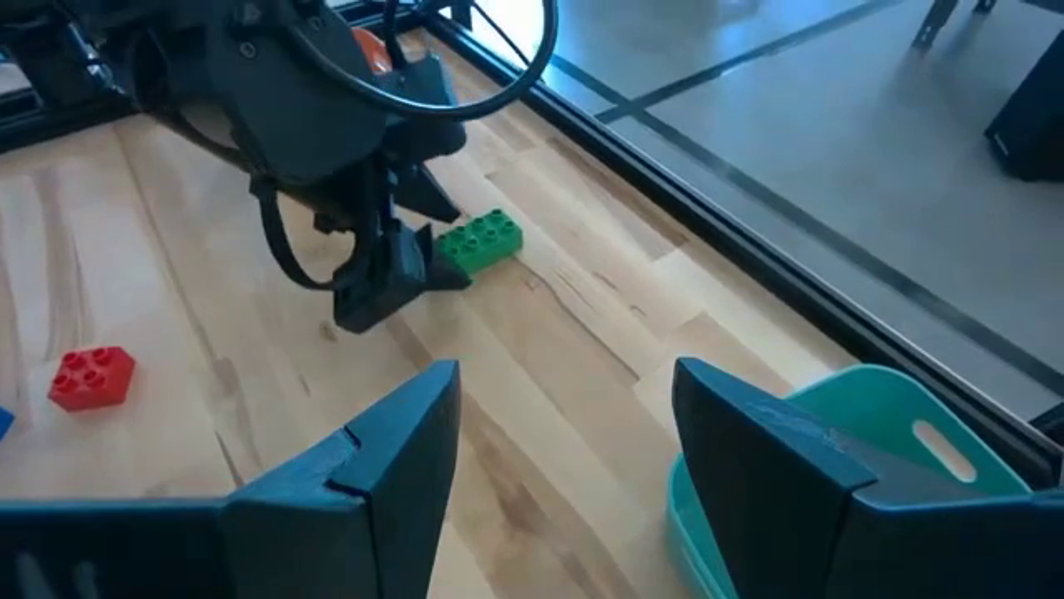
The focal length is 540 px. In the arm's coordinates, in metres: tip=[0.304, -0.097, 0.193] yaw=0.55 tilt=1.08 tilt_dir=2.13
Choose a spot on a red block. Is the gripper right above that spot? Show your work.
Red block: pixel (90, 383)
Where the gripper would land: below the picture
Error right in the picture: about -0.277 m
Error up in the picture: about 0.113 m
Picture right, in the arm's axes = (cos(yaw), sin(yaw)) = (cos(0.55), sin(0.55)) = (0.853, 0.523)
Picture up, in the arm's axes = (-sin(yaw), cos(yaw)) = (-0.523, 0.853)
Move = error right * picture right + error up * picture up = -0.277 * (0.853, 0.523) + 0.113 * (-0.523, 0.853) = (-0.295, -0.048) m
Target = tip + move = (0.304, -0.097) + (-0.295, -0.048) = (0.009, -0.145) m
Distance to move = sqrt((-0.295)^2 + (-0.048)^2) = 0.299 m
Lined up (within 0.02 m)? 0.299 >= 0.02, so no
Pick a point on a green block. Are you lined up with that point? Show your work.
Green block: pixel (482, 242)
Where the gripper would land: below the picture
Error right in the picture: about -0.049 m
Error up in the picture: about 0.234 m
Picture right, in the arm's axes = (cos(yaw), sin(yaw)) = (cos(0.55), sin(0.55)) = (0.853, 0.523)
Picture up, in the arm's axes = (-sin(yaw), cos(yaw)) = (-0.523, 0.853)
Move = error right * picture right + error up * picture up = -0.049 * (0.853, 0.523) + 0.234 * (-0.523, 0.853) = (-0.164, 0.174) m
Target = tip + move = (0.304, -0.097) + (-0.164, 0.174) = (0.140, 0.077) m
Distance to move = sqrt((-0.164)^2 + 0.174^2) = 0.239 m
Lined up (within 0.02 m)? 0.239 >= 0.02, so no
